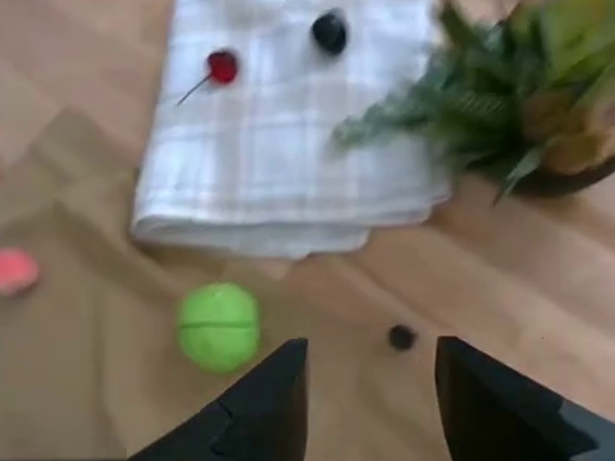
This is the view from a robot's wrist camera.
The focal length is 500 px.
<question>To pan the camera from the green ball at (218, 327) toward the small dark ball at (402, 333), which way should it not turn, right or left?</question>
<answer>Left</answer>
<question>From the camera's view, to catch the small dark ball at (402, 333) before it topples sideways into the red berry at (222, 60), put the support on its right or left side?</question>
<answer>Left</answer>
